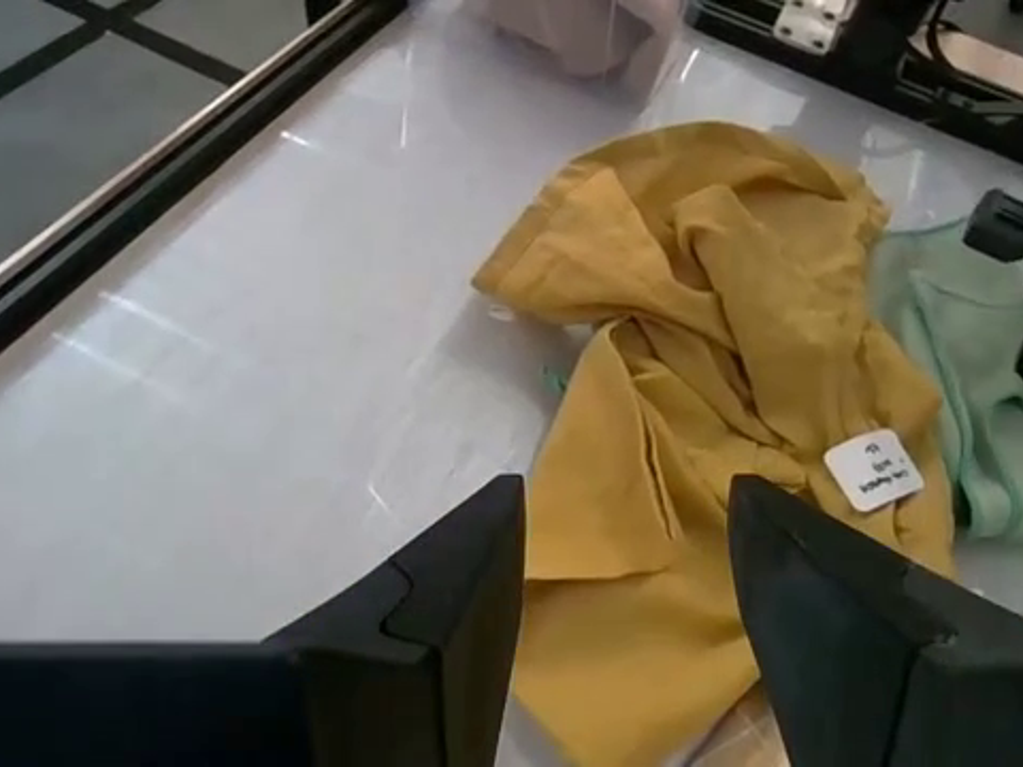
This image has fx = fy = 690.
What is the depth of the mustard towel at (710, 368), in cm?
34.5
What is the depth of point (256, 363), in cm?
37.1
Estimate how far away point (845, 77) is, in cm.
59.0
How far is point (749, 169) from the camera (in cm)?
39.5
